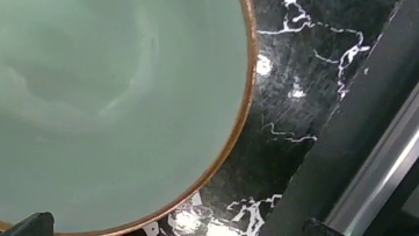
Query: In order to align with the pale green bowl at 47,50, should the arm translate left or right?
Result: Left
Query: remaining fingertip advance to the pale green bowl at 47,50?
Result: 69 mm
